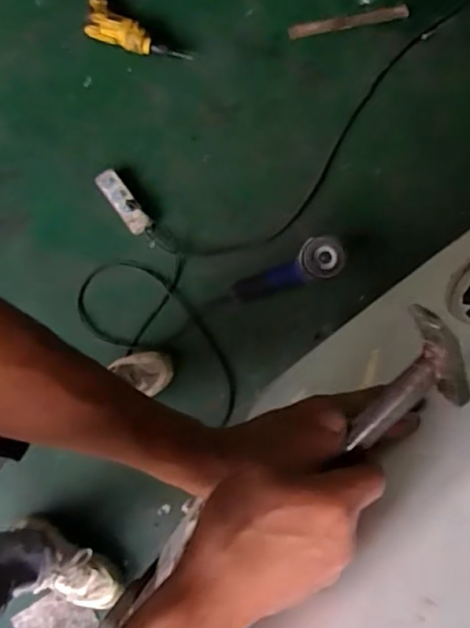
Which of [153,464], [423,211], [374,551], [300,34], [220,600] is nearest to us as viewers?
[220,600]

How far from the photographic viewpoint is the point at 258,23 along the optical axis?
1617 millimetres

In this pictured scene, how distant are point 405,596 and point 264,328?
41.70 inches

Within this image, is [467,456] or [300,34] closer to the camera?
[467,456]

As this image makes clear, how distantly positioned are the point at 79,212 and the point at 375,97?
819mm

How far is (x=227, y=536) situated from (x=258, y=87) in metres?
1.42

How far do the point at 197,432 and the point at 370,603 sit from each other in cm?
15.7

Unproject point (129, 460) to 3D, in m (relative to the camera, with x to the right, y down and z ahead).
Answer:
(-0.073, 0.103, 0.416)

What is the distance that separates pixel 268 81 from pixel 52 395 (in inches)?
51.83

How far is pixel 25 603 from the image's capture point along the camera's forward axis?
1.18 metres

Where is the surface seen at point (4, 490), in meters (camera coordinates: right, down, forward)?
(-0.496, 0.384, 1.314)

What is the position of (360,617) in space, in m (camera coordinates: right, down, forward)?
(0.071, 0.171, 0.319)

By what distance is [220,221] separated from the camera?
4.675 feet

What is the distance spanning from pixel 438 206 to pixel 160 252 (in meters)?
0.69

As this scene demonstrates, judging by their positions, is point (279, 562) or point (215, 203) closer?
point (279, 562)

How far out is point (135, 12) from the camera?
166.0 cm

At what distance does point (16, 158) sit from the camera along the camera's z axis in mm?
1519

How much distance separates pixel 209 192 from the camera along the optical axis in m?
1.44

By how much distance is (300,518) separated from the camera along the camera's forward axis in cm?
28.9

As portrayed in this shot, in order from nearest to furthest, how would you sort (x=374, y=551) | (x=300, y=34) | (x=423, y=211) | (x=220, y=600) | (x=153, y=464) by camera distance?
1. (x=220, y=600)
2. (x=374, y=551)
3. (x=153, y=464)
4. (x=423, y=211)
5. (x=300, y=34)

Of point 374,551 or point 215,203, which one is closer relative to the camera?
point 374,551

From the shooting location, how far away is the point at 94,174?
1485mm

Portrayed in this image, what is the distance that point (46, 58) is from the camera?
5.143 feet
